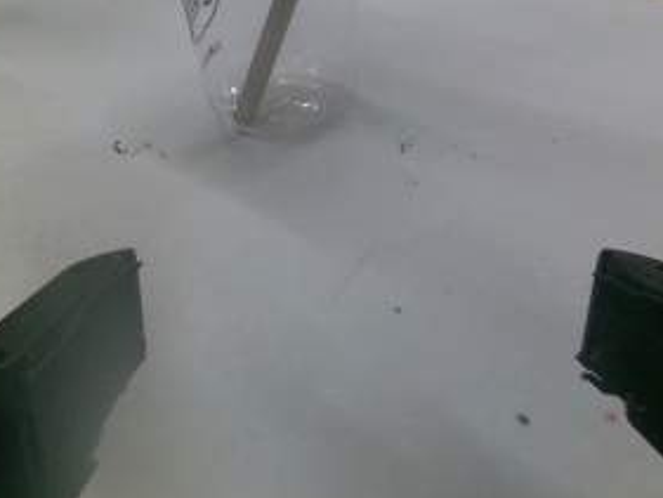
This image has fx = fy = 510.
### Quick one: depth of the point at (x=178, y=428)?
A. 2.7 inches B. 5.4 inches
B.

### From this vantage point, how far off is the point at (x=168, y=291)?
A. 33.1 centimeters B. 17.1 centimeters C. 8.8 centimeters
B.

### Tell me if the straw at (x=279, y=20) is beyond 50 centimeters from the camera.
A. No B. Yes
A.

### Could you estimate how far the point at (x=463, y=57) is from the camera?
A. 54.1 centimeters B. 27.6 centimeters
B.

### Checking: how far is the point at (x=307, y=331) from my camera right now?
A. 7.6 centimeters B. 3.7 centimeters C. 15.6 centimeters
C.

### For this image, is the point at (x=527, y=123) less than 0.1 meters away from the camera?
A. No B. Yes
A.

